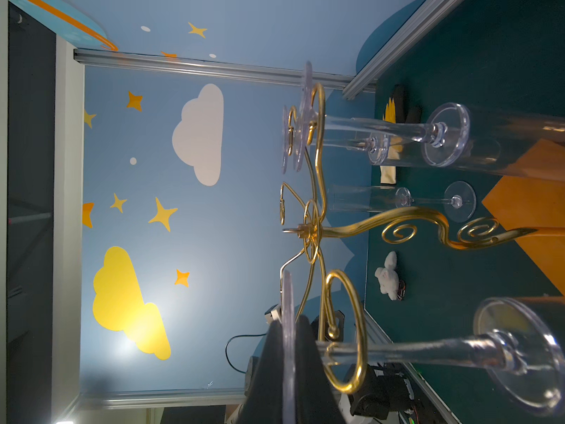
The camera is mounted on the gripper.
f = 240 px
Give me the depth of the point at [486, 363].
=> 0.126 m
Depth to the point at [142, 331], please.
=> 0.835 m
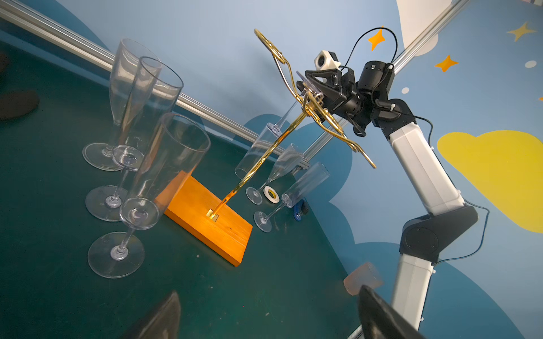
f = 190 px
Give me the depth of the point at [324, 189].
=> 0.945 m
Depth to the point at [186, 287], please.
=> 0.328 m
